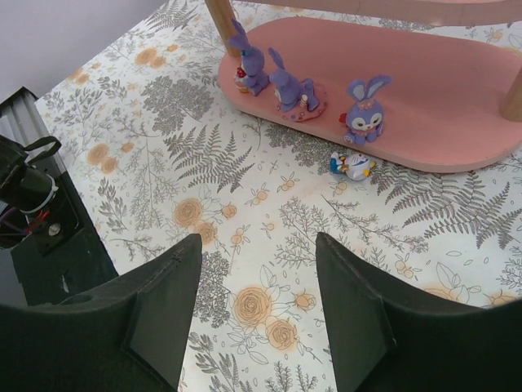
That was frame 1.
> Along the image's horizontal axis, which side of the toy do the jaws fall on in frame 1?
left
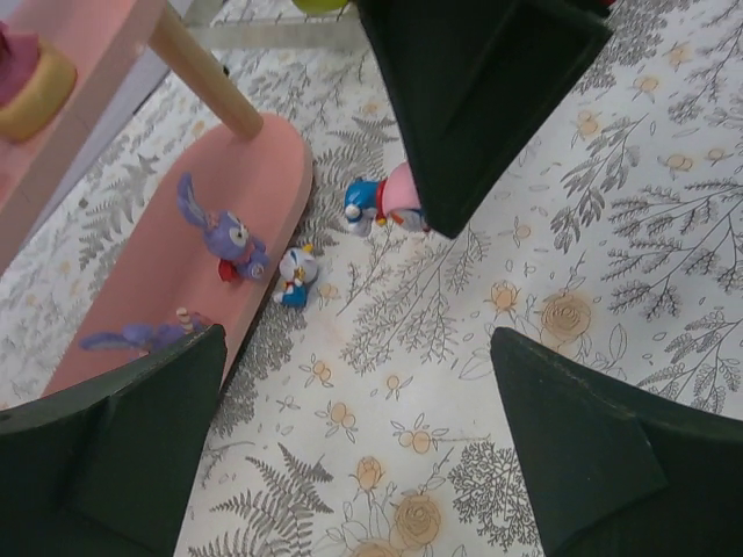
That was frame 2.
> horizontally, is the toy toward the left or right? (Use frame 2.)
left
